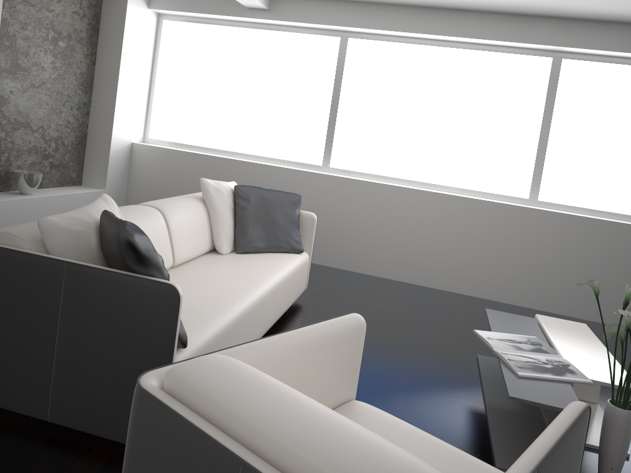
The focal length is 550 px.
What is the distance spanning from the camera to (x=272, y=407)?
1.12 m

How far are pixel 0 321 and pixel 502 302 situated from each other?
4.02 metres

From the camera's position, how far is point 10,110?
14.5ft

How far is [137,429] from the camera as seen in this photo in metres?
1.21

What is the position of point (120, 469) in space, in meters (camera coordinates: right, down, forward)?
(-0.68, 0.80, 2.00)

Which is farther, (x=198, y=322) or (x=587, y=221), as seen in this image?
(x=587, y=221)

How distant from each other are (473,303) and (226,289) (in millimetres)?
2646

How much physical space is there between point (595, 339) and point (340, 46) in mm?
3390

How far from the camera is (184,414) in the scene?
113 cm

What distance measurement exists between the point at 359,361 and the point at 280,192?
2.23 metres

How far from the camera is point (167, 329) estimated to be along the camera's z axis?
1951 millimetres

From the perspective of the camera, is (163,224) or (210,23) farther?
(210,23)

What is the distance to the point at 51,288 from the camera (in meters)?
2.03

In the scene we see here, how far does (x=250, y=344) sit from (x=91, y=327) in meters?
0.80

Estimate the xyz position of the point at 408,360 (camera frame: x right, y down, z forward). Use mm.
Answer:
(546, 722, 3339)

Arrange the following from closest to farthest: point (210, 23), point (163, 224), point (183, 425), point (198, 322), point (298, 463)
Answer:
point (298, 463), point (183, 425), point (198, 322), point (163, 224), point (210, 23)

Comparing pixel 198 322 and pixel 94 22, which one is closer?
pixel 198 322

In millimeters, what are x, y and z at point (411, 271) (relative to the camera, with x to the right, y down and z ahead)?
(880, 320, 5106)

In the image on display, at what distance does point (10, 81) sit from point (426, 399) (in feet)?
13.0

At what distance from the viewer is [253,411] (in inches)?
43.4

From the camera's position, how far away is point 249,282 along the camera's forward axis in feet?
10.0

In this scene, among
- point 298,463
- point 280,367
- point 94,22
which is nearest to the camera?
point 298,463

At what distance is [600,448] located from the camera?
7.93ft
